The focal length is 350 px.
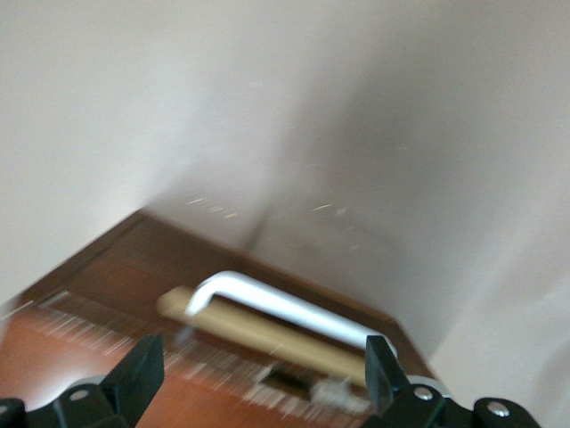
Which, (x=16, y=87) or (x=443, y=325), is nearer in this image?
(x=16, y=87)

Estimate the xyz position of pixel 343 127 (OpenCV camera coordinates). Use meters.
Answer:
(0.060, -0.098, 0.372)

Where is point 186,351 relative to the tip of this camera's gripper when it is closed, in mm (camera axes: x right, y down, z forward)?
(-52, 21, 49)

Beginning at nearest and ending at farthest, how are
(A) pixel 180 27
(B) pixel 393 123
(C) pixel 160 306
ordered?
(C) pixel 160 306 → (A) pixel 180 27 → (B) pixel 393 123

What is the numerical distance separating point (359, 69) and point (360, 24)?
0.141 feet

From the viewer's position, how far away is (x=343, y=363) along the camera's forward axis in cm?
26.9

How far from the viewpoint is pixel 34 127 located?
0.344m

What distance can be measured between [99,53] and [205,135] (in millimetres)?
125

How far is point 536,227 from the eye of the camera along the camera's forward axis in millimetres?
425

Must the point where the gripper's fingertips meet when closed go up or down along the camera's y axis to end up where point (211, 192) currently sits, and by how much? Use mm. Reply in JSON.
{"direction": "up", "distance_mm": 90}

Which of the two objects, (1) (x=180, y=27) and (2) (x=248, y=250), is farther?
(2) (x=248, y=250)

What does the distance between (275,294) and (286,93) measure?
0.208 m

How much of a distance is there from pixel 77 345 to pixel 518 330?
51.7 cm

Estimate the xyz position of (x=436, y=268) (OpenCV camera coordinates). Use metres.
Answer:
(0.186, 0.063, 0.428)

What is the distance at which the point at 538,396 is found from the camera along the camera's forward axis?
19.59 inches

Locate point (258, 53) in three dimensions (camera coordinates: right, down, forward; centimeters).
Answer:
(-2.9, -16.5, 34.5)

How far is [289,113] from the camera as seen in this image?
363mm

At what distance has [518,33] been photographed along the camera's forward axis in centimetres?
36.2

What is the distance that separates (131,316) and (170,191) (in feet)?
0.602

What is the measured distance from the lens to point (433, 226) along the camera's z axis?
0.412m

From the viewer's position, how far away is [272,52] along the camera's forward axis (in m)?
0.346

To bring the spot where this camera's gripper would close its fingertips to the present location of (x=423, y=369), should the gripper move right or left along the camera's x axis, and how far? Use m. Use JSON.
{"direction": "right", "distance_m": 0.146}

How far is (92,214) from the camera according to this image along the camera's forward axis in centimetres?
37.2

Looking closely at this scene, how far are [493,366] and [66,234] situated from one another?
22.47 inches

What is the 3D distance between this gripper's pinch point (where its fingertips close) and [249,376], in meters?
0.069

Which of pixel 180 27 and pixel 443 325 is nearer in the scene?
pixel 180 27

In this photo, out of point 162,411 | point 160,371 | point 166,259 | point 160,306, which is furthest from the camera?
point 166,259
